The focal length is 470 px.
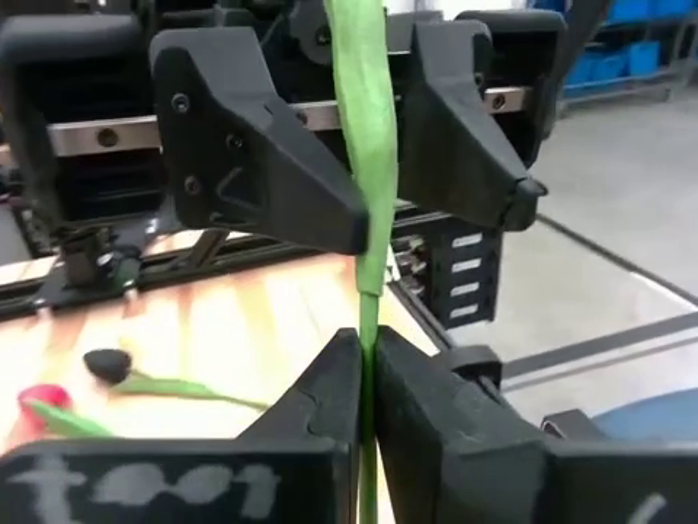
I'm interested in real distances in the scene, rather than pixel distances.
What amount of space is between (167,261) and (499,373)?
0.45 m

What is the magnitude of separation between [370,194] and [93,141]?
9.2 centimetres

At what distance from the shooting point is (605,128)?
13.640ft

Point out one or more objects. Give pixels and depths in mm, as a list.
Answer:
- flower stem (362,175): 96 mm

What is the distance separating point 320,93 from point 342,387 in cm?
11.7

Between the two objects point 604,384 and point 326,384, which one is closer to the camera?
point 326,384

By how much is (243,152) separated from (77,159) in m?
0.05

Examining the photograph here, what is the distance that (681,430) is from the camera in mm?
768

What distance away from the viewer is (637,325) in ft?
6.04

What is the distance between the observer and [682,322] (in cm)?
183.7

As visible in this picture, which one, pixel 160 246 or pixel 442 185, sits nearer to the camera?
pixel 442 185

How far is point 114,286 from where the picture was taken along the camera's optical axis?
0.58 metres

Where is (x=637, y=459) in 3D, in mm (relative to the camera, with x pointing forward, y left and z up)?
(36, -21, -15)

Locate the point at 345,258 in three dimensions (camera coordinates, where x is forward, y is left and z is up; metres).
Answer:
(0.654, 0.006, 0.005)

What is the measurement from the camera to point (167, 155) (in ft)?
0.43

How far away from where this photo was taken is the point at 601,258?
231.1cm

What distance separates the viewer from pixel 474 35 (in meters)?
0.15

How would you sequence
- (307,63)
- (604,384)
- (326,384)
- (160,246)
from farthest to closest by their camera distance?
(604,384)
(160,246)
(307,63)
(326,384)
